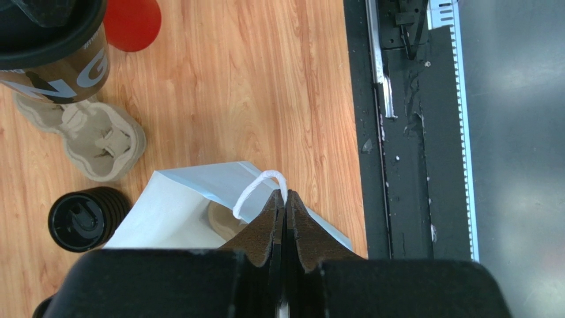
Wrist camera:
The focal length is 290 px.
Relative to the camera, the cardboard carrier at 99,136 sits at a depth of 459 mm.
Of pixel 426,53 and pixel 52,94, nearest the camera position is pixel 52,94.
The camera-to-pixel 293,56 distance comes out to 456 mm.
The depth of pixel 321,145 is 458 mm.
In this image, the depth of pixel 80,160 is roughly 425 mm.
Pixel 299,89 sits 457 mm from the camera.
